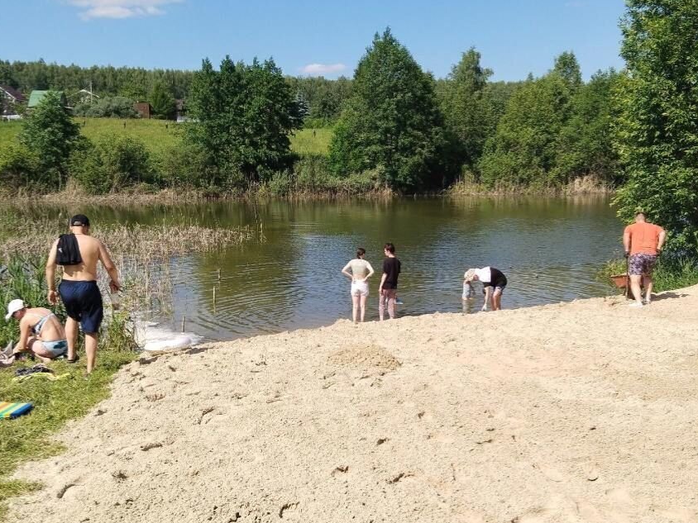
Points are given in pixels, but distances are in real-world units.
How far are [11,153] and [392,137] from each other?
29.3 m

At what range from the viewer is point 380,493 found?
559cm

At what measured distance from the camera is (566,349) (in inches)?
378

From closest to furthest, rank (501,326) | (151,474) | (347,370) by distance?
(151,474) < (347,370) < (501,326)

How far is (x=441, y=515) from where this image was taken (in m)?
5.29

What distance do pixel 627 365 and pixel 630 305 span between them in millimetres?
4628

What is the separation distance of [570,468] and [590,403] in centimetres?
169

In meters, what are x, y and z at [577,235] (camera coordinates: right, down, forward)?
(11.12, -1.29, 32.93)

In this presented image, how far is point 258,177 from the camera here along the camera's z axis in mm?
57760

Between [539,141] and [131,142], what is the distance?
3676cm

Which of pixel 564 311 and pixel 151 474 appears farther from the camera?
pixel 564 311

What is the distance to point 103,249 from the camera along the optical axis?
344 inches

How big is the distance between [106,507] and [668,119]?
18.2 m

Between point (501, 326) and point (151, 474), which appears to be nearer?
point (151, 474)

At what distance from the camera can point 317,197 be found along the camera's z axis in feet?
179

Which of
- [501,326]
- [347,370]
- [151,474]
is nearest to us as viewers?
[151,474]

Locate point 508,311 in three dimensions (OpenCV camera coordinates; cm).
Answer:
(308, 97, 1314)

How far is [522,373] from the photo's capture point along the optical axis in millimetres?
8590

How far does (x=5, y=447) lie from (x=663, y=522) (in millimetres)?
5732

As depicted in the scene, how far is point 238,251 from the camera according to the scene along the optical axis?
90.1 ft

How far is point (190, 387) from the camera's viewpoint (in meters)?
8.22

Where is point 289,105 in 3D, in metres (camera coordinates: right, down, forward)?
(-5.12, -13.68, 60.36)

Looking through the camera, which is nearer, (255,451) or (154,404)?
(255,451)
